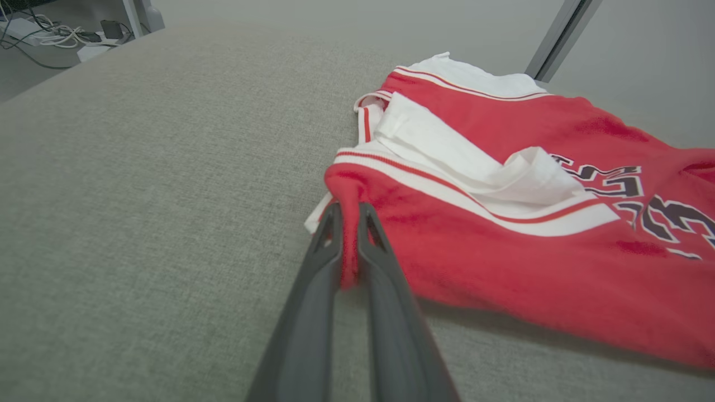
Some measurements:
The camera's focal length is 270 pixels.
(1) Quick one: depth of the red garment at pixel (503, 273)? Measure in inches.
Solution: 4.6
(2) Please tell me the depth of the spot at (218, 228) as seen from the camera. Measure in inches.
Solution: 5.6
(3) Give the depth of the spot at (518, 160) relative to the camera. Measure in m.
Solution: 0.154
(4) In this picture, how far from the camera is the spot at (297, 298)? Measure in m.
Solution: 0.065
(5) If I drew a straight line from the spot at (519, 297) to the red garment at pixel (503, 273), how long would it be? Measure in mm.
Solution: 11
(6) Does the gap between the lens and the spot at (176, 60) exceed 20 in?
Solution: No.
